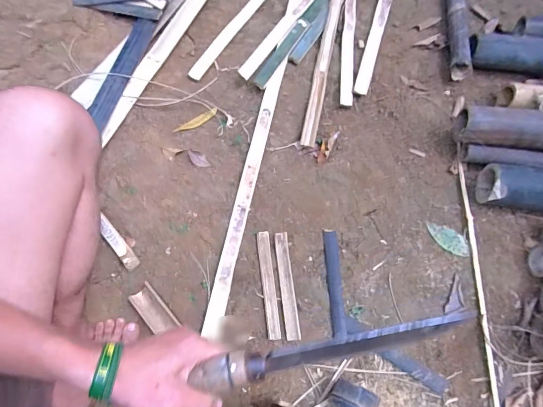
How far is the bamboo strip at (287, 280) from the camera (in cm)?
75.4
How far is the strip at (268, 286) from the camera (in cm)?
75.8
